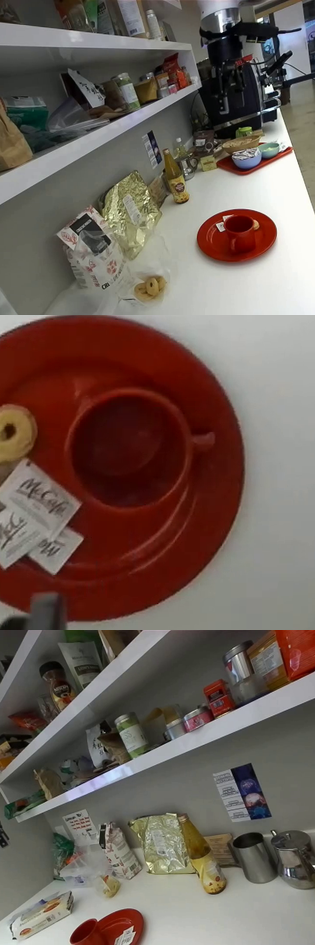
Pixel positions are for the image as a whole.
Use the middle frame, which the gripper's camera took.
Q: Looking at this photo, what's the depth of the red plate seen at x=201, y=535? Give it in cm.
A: 60.0 cm from the camera.
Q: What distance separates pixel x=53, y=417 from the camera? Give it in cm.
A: Pixel x=53, y=417 sits about 56.9 cm away.
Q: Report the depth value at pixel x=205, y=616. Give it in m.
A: About 0.645 m from the camera.
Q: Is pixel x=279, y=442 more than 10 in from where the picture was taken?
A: Yes.
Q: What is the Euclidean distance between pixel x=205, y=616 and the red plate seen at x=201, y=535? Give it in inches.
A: Roughly 3.6 in.
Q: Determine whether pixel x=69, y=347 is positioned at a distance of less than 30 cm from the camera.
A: No.
